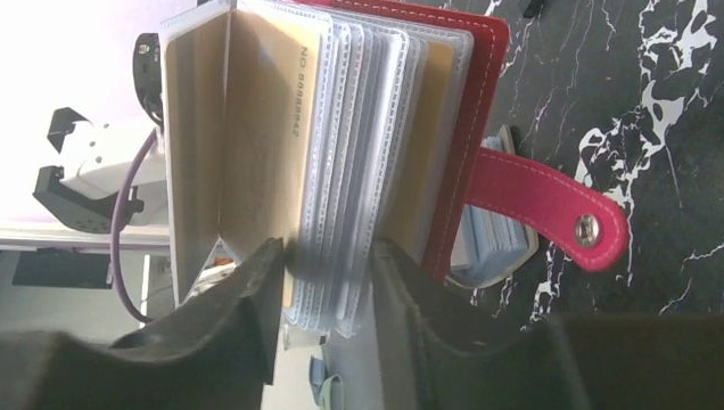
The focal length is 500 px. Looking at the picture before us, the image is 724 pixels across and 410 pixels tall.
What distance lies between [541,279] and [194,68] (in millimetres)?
276

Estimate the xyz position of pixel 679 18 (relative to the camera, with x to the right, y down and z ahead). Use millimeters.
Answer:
(150, -89, 237)

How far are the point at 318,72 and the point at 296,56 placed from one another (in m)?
0.010

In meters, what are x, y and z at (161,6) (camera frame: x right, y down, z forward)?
(-0.321, -0.317, 0.754)

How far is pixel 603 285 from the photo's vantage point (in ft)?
0.921

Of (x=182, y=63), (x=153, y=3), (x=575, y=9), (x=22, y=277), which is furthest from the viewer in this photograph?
(x=22, y=277)

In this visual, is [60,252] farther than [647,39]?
Yes

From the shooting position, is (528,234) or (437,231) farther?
(528,234)

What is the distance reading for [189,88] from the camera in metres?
0.134

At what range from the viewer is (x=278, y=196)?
147mm

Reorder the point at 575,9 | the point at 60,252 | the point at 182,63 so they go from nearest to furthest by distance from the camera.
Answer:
the point at 182,63 → the point at 575,9 → the point at 60,252

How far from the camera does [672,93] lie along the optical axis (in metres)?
0.240

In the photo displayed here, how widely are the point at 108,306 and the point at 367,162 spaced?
3363 mm

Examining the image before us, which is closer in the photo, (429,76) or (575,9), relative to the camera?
(429,76)

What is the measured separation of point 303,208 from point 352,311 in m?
0.037

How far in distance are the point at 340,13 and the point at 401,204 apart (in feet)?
0.192

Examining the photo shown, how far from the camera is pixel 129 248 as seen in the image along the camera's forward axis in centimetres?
92.1

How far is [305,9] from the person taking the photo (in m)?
0.135

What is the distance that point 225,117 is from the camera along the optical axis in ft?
0.535

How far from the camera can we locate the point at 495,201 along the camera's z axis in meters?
0.160

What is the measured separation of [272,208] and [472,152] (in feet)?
0.205

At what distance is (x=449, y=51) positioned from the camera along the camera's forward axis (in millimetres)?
127

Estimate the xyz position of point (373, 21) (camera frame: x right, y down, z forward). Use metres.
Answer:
(0.003, -0.050, 0.132)
